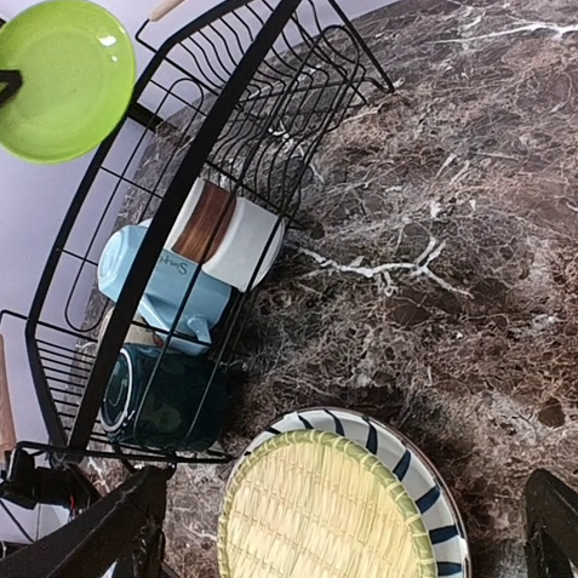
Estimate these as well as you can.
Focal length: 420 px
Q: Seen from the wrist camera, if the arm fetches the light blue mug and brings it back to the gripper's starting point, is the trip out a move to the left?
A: yes
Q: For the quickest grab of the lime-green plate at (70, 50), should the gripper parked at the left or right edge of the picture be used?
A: left
